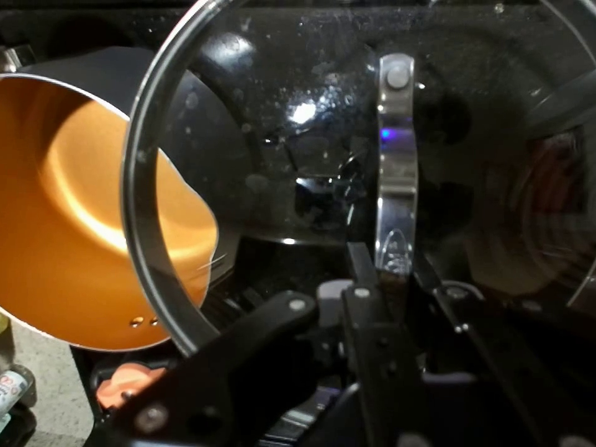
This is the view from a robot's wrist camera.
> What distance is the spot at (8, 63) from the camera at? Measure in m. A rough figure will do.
0.30 metres
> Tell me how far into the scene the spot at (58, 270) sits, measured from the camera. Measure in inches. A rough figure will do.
17 inches
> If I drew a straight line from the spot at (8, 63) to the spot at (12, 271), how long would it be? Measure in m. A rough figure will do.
0.19 metres
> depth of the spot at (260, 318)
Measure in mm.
115 millimetres
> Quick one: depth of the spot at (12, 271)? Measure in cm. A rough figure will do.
40 centimetres
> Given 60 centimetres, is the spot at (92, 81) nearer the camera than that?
yes
